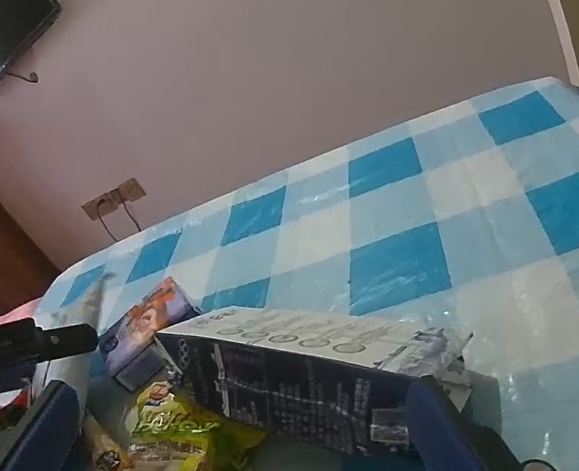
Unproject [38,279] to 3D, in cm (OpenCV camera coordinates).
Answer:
(-126.2, 21.0, 195.9)

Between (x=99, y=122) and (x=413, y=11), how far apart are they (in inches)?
45.22

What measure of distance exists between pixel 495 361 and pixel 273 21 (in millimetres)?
1242

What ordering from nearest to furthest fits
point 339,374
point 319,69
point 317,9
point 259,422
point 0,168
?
point 339,374
point 259,422
point 317,9
point 319,69
point 0,168

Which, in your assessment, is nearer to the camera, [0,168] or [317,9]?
[317,9]

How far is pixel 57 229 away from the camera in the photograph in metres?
1.90

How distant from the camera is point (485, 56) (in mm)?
1150

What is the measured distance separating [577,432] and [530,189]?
0.14 meters

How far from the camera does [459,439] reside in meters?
0.09

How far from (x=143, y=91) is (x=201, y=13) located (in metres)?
0.36

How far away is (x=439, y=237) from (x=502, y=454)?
0.17 m

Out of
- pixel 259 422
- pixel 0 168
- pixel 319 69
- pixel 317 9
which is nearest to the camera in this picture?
pixel 259 422

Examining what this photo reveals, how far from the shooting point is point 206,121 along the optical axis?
56.92 inches

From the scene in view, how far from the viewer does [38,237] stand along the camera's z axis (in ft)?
6.44

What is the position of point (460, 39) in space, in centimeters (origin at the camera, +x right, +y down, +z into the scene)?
(50.9, -57.4, 113.4)

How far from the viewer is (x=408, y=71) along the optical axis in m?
1.23

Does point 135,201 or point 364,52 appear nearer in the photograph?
point 364,52

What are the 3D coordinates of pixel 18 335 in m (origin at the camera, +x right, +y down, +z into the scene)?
(-0.140, 0.051, 0.193)

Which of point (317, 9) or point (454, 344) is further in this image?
point (317, 9)

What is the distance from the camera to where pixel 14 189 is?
1782 mm

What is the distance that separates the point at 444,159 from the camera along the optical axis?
29.0 cm

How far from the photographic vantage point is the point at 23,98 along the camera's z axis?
1.46m

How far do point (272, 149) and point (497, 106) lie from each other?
120.5 centimetres
